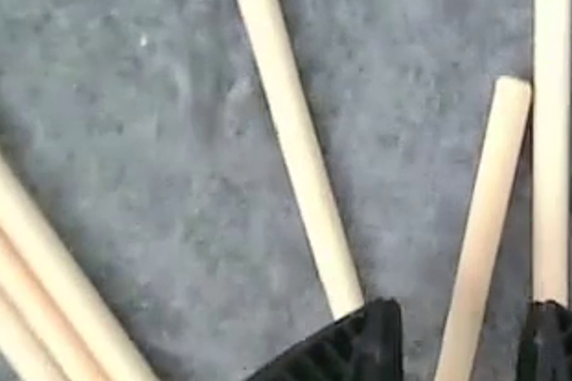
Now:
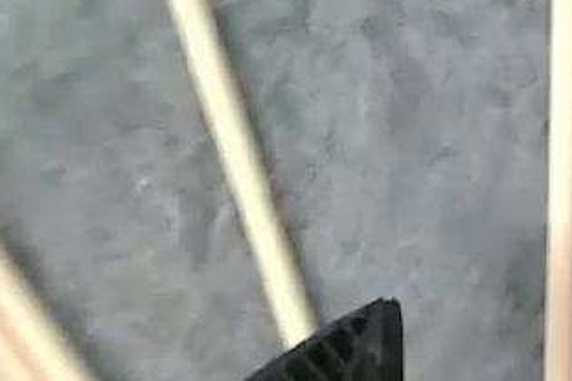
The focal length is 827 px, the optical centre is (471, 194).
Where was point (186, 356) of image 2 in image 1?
[190, 251]
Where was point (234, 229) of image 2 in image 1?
[252, 103]
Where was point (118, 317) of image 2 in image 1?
[111, 200]
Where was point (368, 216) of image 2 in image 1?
[413, 105]
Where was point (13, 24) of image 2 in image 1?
out of view
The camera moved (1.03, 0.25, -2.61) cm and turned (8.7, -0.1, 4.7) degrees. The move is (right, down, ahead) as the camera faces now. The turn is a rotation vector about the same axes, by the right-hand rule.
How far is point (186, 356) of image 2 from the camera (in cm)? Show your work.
Same point in image 1: (190, 251)
Lens distortion: small
With the camera's turn undone = (190, 251) rotated by (-8.7, 0.1, -4.7) degrees = (196, 403)
Disparity in y = 403 − 356 = 47 px
Pixels from centre = 403 − 194 = 209 px
Depth = (focal length × move down − pixels from centre × move ahead) / disparity = (827 × 0.25 − 209 × (-2.61)) / 47 = (206.75 − (-545.49)) / 47 = 752.24 / 47 = 16.0 cm
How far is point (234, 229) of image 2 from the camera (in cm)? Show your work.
Same point in image 1: (252, 103)
Lens distortion: small
With the camera's turn undone = (252, 103) rotated by (-8.7, 0.1, -4.7) degrees = (253, 247)
Disparity in x = 253 − 234 = 19 px
Pixels from centre = 253 − 471 = -218 px
Depth = (focal length × move right − pixels from centre × move ahead) / disparity = (827 × 1.03 − (-218) × (-2.61)) / 19 = (851.81 − 568.98) / 19 = 282.83 / 19 = 14.9 cm
